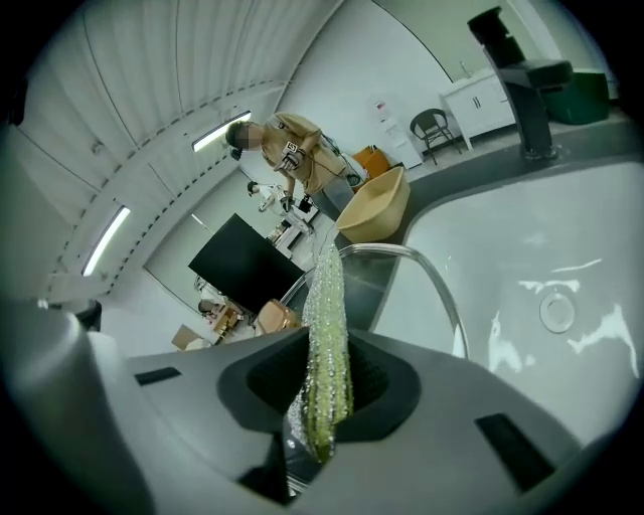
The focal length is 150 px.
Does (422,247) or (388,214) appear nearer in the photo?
(422,247)

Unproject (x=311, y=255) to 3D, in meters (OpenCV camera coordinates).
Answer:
(-0.189, 0.058, 2.763)

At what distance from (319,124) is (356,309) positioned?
380.3 centimetres

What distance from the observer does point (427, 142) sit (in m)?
1.714

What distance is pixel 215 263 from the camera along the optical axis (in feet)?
2.158

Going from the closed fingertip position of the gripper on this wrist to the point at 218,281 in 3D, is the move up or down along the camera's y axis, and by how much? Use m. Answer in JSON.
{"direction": "down", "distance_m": 0.087}

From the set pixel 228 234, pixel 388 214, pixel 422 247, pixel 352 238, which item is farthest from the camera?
pixel 228 234

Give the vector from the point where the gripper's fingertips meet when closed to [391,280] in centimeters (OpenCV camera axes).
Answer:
(9.1, -2.0, 6.2)

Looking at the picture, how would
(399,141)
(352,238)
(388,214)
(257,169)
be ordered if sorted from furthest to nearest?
(257,169), (399,141), (352,238), (388,214)

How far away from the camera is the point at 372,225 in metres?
0.216

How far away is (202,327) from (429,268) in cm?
465.0

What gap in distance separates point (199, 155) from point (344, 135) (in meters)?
3.114

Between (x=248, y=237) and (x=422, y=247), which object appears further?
(x=248, y=237)

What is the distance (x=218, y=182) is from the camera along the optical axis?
3347mm

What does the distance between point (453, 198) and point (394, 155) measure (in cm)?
319.0

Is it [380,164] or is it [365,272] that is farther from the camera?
[380,164]

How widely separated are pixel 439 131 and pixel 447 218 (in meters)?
2.715

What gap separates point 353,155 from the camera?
2.773m

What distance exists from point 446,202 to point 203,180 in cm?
473.6

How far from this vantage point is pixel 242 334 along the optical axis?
255.9 centimetres

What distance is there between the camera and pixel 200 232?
3.250 m

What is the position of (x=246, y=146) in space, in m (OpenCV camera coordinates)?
(-0.542, -0.765, 0.883)

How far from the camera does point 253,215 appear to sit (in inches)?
156.36

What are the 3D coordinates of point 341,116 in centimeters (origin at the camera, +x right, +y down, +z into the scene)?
(38.9, -267.5, 233.8)

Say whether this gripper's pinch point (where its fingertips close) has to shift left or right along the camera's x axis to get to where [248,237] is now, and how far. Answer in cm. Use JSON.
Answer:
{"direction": "left", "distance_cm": 38.5}

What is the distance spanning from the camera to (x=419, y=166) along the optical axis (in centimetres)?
206.6

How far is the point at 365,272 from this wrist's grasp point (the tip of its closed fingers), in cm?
12.6
